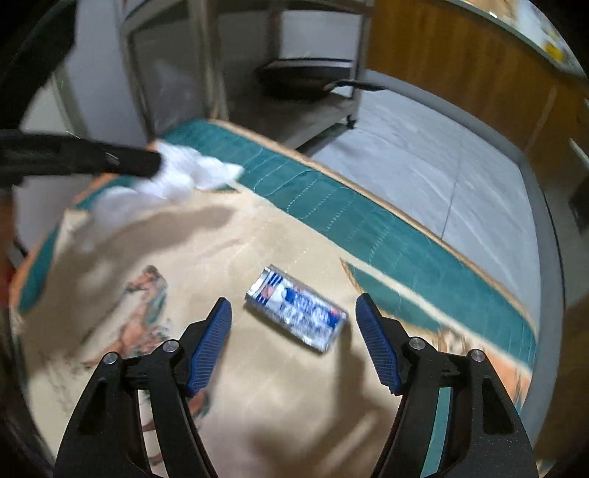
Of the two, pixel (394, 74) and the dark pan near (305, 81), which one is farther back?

Pixel (394, 74)

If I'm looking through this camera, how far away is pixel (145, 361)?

0.063 m

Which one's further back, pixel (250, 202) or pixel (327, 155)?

Pixel (327, 155)

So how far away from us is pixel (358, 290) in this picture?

0.144 m

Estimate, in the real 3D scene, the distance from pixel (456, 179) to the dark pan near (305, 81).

0.583 m

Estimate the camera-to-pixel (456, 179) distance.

0.607 m

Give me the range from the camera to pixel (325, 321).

0.125 m

